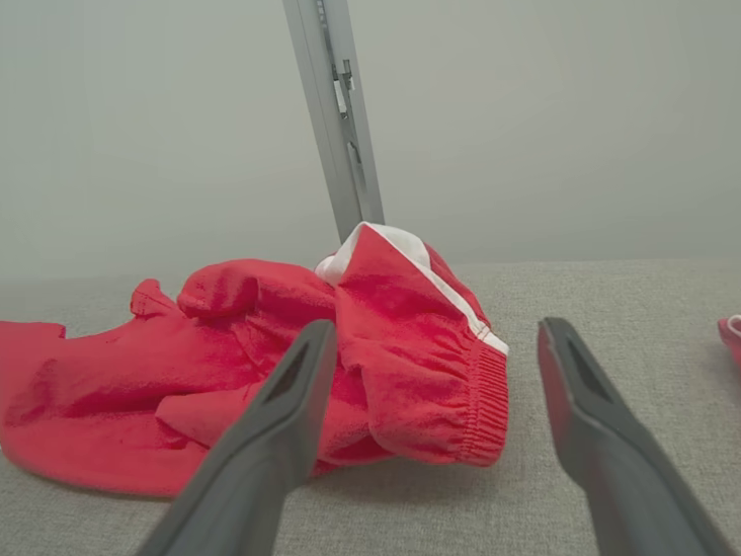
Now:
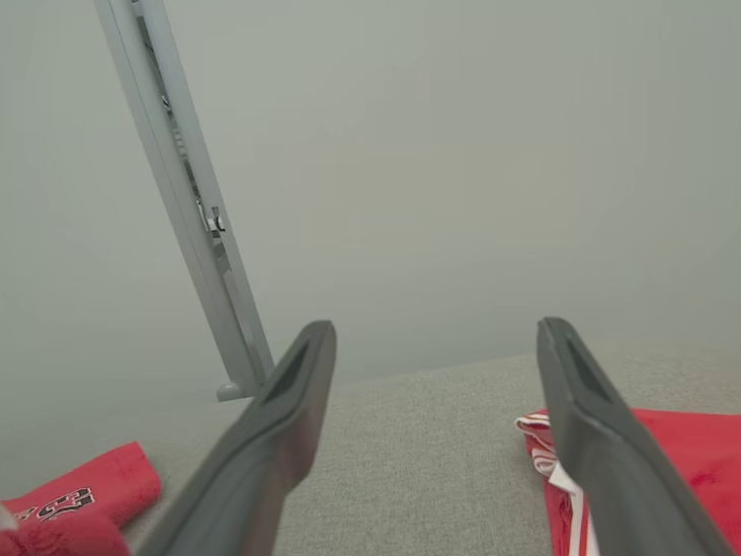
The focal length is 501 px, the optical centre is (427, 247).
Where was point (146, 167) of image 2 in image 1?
[278, 7]
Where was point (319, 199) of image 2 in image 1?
[457, 60]
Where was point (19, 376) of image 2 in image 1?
[147, 214]
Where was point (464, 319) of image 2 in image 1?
[596, 217]
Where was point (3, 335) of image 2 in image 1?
[134, 173]
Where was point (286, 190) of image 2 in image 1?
[423, 47]
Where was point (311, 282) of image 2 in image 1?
[435, 154]
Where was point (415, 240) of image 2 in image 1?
[558, 120]
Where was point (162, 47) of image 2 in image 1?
out of view
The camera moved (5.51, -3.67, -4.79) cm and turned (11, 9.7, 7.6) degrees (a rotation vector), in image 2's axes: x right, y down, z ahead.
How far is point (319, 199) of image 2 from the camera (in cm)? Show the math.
Same point in image 1: (457, 60)
Lens distortion: small
Corrected for the turn = (457, 60) rotated by (-11, -9.7, -7.6) degrees = (355, 166)
Parallax in x = 355 - 319 = 36 px
Pixels from centre = 355 - 427 = -72 px
Depth = (focal length * move right - pixels from centre * move ahead) / parallax = (501 * 5.51 - (-72) * (-4.79)) / 36 = (2760.51 - 344.88) / 36 = 2415.63 / 36 = 67.1 cm
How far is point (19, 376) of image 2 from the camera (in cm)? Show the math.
Same point in image 1: (147, 214)
Lens distortion: too large to triangulate
Depth by eye: about 72.1 cm
